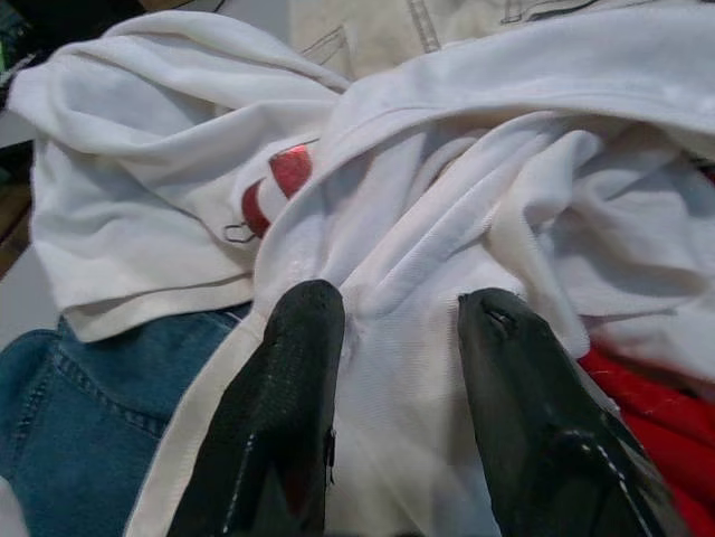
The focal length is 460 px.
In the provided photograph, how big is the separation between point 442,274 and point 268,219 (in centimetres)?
5.8

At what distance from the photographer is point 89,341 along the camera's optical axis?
179mm

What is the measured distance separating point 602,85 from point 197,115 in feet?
0.468

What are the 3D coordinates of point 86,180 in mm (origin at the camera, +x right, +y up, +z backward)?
(-107, 34, -176)

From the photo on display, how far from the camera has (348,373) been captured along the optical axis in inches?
4.38

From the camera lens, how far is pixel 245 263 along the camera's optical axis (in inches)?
6.59

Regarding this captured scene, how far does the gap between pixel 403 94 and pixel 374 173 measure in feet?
0.084

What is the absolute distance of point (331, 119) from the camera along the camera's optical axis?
13.7 centimetres

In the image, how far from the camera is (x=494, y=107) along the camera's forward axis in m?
0.126

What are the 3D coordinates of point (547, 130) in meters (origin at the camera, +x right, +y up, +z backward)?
(0.050, 0.037, -0.122)

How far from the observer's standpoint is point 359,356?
111mm

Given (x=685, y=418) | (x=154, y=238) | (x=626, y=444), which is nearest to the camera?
(x=626, y=444)

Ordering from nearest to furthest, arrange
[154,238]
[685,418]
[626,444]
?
[626,444] < [685,418] < [154,238]

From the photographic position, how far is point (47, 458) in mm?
203

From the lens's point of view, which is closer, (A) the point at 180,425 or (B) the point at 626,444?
(B) the point at 626,444

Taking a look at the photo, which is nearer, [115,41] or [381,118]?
[381,118]

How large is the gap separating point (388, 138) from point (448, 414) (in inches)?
2.91

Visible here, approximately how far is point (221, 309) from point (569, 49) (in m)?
0.141

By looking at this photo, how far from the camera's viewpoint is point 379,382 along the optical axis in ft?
0.361

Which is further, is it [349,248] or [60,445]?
[60,445]

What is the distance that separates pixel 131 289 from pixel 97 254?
0.073ft

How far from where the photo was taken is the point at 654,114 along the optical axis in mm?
116

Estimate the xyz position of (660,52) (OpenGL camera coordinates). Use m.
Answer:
(0.082, 0.060, -0.125)
